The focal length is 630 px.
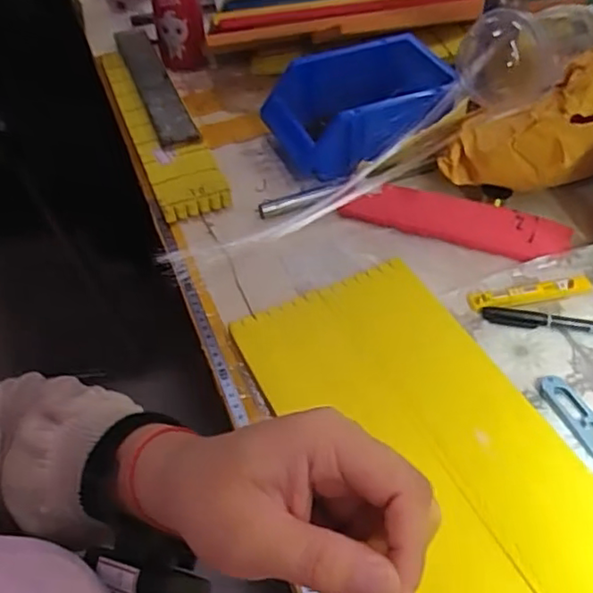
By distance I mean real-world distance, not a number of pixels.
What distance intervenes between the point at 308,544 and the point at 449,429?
0.784 ft

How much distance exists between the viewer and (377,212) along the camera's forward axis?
1.956 ft

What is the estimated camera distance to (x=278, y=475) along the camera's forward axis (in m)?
0.24

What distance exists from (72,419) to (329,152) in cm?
37.2

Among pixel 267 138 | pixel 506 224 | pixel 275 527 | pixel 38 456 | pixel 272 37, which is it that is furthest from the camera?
pixel 272 37

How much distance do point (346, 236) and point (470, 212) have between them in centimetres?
11.4

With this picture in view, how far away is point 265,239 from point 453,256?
171 millimetres

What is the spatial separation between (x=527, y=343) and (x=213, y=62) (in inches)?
22.17

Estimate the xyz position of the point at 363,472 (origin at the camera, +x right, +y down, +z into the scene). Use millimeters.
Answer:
(24, 63, 228)

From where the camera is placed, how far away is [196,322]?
52.4 cm

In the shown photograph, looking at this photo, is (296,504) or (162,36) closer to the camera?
(296,504)

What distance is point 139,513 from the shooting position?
12.32 inches

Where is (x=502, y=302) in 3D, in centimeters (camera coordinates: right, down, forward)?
(16.7, 0.5, 51.5)

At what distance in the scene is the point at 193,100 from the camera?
31.04 inches

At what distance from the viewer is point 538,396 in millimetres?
460

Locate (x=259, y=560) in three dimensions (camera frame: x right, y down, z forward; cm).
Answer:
(-1.3, 9.3, 22.3)

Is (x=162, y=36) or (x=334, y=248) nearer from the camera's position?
(x=334, y=248)

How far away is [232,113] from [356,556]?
2.030ft

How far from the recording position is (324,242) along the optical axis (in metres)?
0.59

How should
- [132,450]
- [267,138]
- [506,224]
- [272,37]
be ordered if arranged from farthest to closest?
[272,37], [267,138], [506,224], [132,450]

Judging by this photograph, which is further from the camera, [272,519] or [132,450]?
[132,450]

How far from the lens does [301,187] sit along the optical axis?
2.115ft

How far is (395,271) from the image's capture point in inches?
20.96
